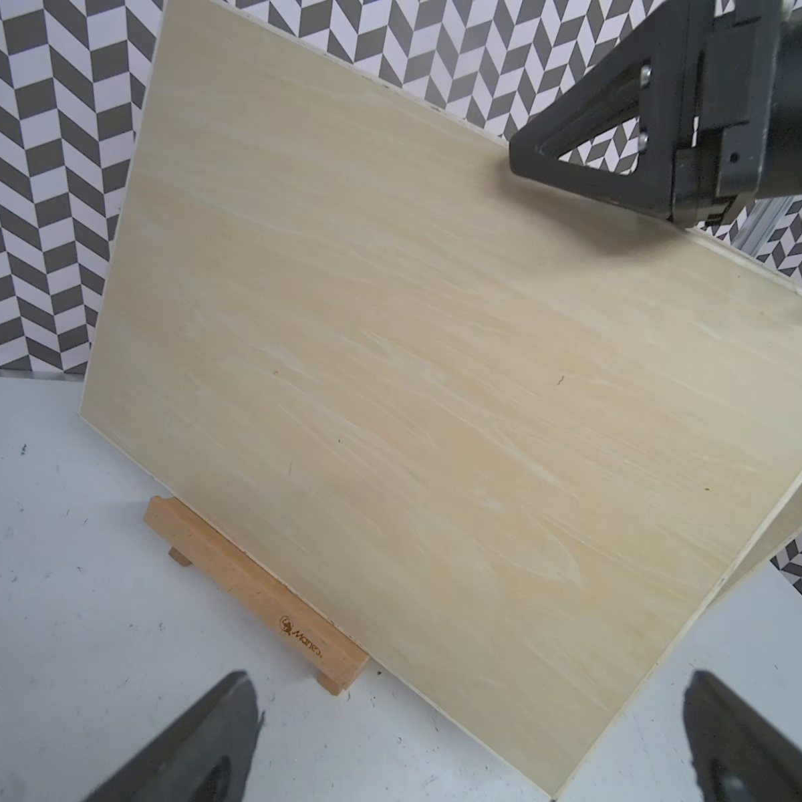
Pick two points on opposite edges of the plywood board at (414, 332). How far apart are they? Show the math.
Actual size ≈ 40.6 cm
Edges: (143, 125), (729, 572)
Apparent size = √((729 − 143)² + (572 − 125)²) = 737 px
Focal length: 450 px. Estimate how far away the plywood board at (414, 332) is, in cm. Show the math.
Distance = focal length × actual size ÷ apparent size = 450 × 40.6 ÷ 737 = 24.8 cm
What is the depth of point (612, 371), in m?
0.21
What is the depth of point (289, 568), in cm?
29.3
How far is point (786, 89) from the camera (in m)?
0.16
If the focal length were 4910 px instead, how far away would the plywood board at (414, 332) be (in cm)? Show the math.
Distance = focal length × actual size ÷ apparent size = 4910 × 40.6 ÷ 737 = 270.5 cm
